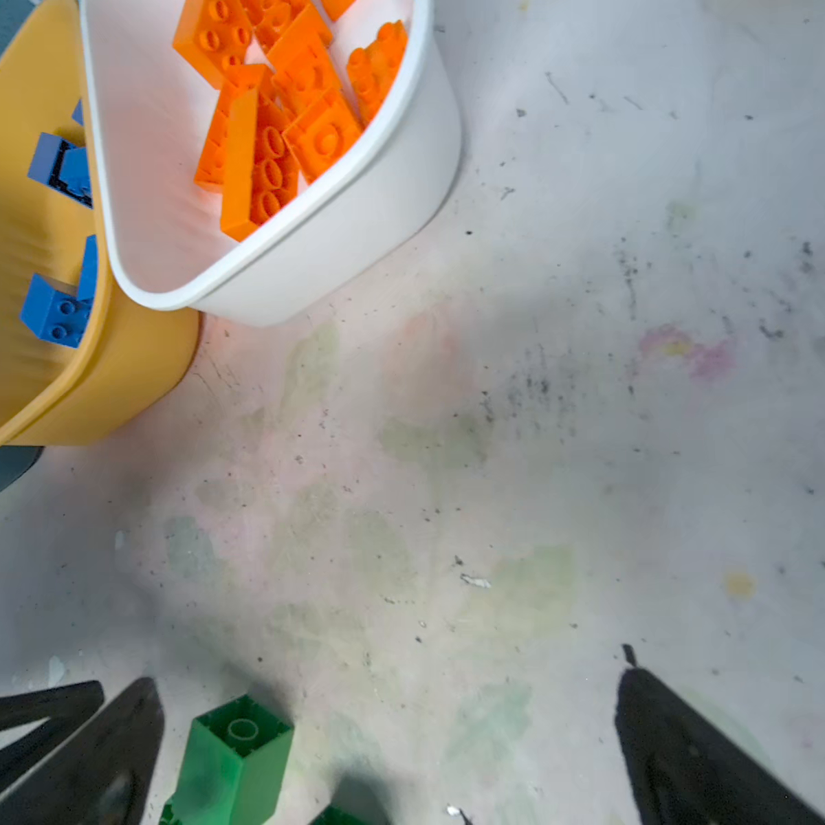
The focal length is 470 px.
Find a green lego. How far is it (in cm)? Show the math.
Pixel: (238, 749)
Edges: (185, 752), (282, 778)
Span in pixels = sqrt((282 - 185)^2 + (778 - 752)^2) = 100 px
True span ≈ 4.2 cm
Depth = focal length * true span / span in pixels = 470 * 4.2 / 100 = 19.7 cm
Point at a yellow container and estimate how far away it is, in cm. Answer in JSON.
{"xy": [137, 342], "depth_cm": 23.3}
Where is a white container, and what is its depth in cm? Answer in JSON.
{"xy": [146, 236], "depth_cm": 22.6}
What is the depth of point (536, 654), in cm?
16.6
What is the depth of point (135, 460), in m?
0.292
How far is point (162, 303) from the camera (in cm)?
18.7
